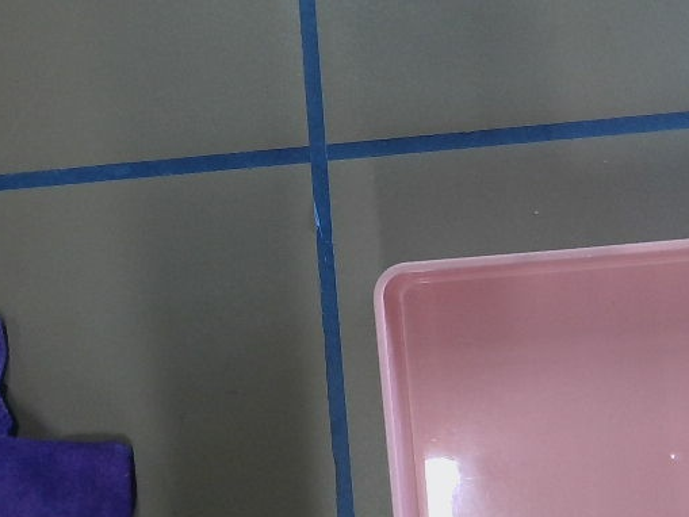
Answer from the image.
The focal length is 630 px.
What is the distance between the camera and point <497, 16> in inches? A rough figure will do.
Approx. 15 inches

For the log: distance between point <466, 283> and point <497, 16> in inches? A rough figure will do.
Approx. 6 inches

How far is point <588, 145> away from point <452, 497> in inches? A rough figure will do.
Approx. 9 inches

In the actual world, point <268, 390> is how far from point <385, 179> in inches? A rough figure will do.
Approx. 6 inches

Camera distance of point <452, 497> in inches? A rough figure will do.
Approx. 14 inches

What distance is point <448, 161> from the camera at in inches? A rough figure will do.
Approx. 15 inches

